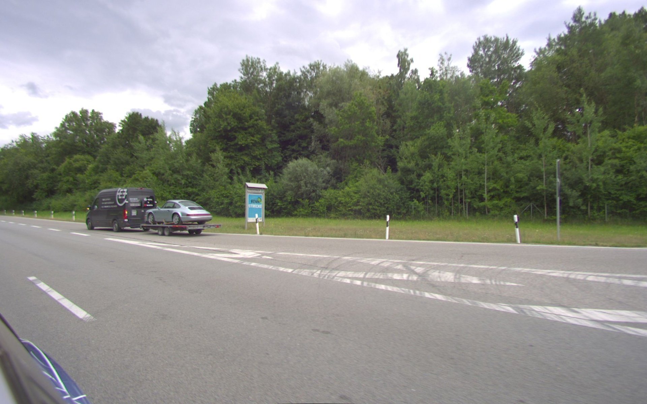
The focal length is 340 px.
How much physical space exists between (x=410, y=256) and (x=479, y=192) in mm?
23128

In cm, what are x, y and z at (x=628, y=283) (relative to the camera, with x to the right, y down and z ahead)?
(557, 144, 603)

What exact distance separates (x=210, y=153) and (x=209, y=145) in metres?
2.32

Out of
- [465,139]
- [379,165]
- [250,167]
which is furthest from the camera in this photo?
[250,167]

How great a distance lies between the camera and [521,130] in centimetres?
3962

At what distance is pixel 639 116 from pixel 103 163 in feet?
240

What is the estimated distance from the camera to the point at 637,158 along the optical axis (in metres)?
23.8

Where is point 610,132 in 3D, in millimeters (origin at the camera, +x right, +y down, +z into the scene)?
(23705, -5411, 27281)

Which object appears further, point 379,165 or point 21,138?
point 21,138

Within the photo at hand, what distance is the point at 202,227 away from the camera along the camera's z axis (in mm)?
15196

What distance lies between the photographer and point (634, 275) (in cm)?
669

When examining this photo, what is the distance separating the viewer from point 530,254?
966 cm

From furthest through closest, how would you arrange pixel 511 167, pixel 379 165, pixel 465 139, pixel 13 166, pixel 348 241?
pixel 13 166 > pixel 379 165 > pixel 465 139 > pixel 511 167 > pixel 348 241

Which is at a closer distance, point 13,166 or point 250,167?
point 250,167

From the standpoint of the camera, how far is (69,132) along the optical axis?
66.1m

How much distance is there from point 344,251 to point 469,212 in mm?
23246

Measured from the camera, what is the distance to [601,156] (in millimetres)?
26112

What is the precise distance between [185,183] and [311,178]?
18568mm

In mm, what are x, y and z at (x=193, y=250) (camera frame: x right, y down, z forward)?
(-4068, 1577, 10921)

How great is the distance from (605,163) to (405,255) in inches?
930

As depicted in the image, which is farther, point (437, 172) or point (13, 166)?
point (13, 166)

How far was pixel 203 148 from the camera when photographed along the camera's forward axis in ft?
151

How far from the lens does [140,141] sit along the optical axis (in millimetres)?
54885
